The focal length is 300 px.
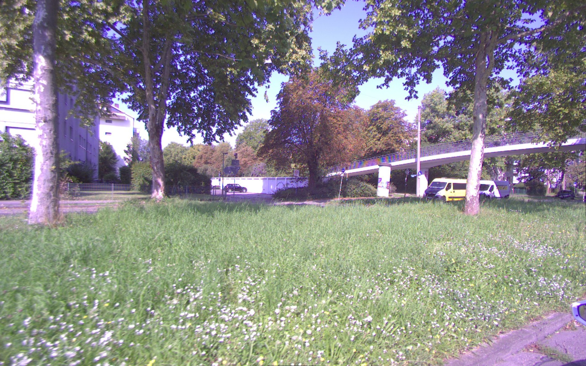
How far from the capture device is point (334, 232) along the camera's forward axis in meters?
5.74

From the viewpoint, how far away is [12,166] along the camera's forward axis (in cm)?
1866

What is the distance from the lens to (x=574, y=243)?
18.5 feet

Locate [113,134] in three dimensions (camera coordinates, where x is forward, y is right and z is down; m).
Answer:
(69.94, -42.43, -11.23)

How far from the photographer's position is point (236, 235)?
5.87 metres

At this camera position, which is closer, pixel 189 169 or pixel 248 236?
pixel 248 236

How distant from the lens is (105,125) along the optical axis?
227 ft

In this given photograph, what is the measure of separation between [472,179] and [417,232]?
22.4 feet

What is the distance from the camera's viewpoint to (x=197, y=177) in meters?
33.6

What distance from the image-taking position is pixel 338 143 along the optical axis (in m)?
31.3

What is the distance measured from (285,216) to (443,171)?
41.7 metres

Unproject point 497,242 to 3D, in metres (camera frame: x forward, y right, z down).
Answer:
(5.65, 3.80, 1.03)

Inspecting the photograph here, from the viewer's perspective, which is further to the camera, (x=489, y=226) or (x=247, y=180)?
(x=247, y=180)

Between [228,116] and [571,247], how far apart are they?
720 inches

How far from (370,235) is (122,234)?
415cm

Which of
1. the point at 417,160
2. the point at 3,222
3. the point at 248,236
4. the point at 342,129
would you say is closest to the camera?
the point at 248,236

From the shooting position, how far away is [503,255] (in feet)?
15.2

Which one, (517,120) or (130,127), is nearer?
(517,120)

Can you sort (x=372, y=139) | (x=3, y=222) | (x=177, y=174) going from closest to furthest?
(x=3, y=222), (x=177, y=174), (x=372, y=139)

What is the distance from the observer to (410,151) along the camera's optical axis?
4769cm

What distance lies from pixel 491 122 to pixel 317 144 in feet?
108

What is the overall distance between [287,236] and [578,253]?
5039 millimetres

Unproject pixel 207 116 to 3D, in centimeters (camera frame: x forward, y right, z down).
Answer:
(2397, -699, -524)
